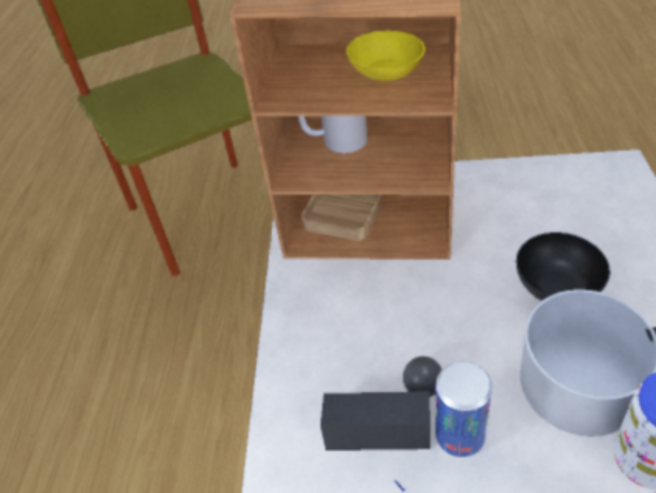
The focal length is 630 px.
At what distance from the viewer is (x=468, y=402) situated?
724mm

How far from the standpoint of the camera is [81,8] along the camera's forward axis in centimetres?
181.0

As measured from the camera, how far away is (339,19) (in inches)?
38.09

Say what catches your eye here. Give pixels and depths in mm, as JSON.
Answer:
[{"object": "pot", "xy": [602, 355], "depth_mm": 877}, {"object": "ball", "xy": [422, 375], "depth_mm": 836}]

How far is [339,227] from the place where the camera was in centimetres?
108.6

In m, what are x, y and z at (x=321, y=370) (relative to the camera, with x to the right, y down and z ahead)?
(-0.007, 0.176, 0.924)

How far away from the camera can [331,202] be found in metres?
1.163

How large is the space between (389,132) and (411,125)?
43 mm

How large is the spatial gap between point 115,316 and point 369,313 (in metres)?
1.175

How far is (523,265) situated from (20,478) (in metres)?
1.309

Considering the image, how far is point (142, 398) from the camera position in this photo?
1737 millimetres

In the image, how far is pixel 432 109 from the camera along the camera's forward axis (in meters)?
0.846

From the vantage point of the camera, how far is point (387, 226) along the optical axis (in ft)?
3.637

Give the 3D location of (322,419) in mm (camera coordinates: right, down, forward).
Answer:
(-4, 211, 799)
